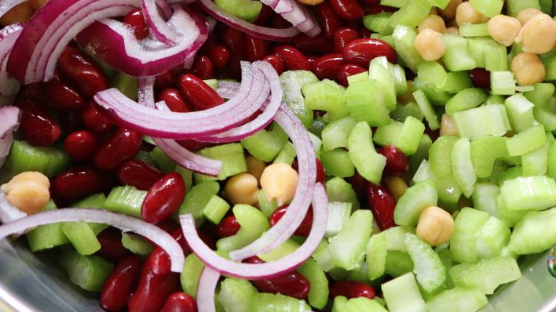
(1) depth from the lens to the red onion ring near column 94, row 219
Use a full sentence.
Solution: The red onion ring near column 94, row 219 appears at a camera distance of 10.5 inches.
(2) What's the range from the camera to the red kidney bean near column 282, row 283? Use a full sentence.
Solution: The red kidney bean near column 282, row 283 lies at roughly 10.3 inches from the camera.
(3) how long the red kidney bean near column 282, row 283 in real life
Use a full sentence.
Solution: A ruler laid along the red kidney bean near column 282, row 283 would read about 0.8 inches.
